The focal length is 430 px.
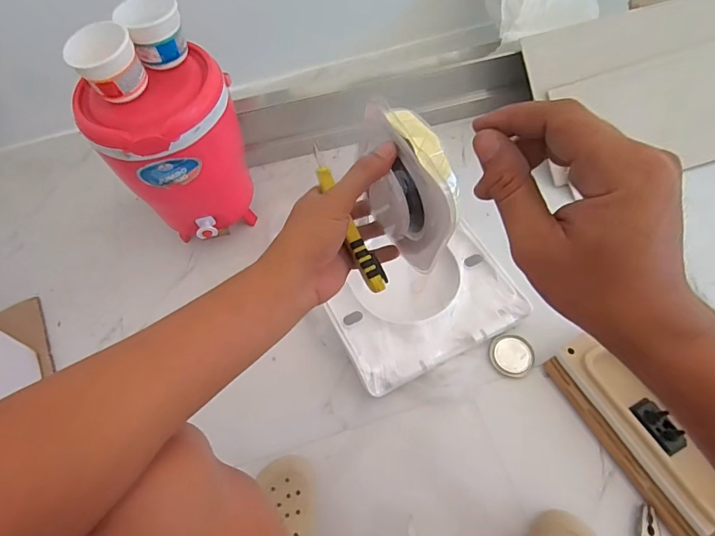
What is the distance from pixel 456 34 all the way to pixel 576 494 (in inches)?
43.58

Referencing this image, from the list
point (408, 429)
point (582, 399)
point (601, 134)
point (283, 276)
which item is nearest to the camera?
point (601, 134)

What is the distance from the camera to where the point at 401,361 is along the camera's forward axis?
0.75 m

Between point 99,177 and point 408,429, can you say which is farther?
point 408,429

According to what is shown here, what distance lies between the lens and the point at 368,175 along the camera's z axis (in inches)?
13.19

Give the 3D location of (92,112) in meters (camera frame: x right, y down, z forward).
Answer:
(-0.403, -0.236, 0.642)

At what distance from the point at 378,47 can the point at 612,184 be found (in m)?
1.17

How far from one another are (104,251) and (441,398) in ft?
2.55

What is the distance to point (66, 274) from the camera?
921mm

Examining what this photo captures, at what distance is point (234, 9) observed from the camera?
108.0cm

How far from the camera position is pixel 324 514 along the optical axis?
1187 millimetres

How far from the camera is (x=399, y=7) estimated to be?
1153 mm

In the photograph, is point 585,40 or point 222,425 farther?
point 585,40

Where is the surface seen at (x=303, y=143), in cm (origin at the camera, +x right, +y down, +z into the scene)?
(-12.7, -28.9, 100.1)

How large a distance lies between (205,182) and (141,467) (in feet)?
2.05

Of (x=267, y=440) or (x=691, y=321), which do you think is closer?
(x=691, y=321)

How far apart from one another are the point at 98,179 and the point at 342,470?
992mm

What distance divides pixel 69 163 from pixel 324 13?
759 mm

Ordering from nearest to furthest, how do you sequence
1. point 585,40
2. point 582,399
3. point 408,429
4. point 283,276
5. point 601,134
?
1. point 601,134
2. point 283,276
3. point 582,399
4. point 585,40
5. point 408,429

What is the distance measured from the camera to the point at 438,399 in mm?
749

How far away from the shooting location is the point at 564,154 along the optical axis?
210 mm

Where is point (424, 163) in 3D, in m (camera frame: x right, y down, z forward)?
(0.049, -0.078, 0.326)

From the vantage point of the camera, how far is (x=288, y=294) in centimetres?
32.0
